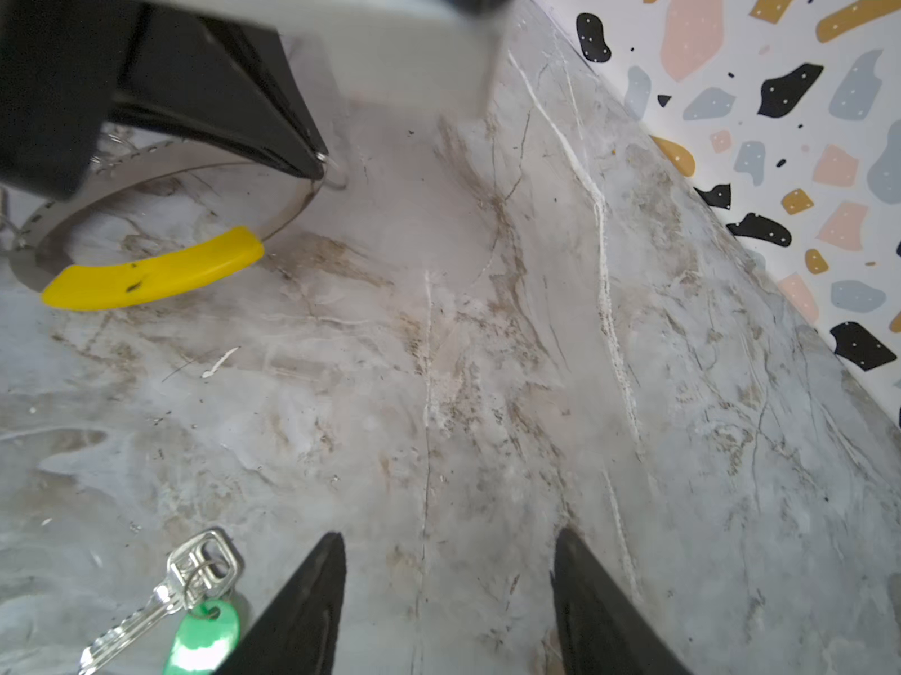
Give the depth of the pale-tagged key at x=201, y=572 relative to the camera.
0.151 m

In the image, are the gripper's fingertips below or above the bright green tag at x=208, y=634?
above

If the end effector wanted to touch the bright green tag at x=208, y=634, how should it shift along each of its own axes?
left 0.090 m / down 0.073 m / forward 0.019 m

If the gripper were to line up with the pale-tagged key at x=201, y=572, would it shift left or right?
left

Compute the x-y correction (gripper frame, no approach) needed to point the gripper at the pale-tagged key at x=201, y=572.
left 0.098 m / down 0.061 m

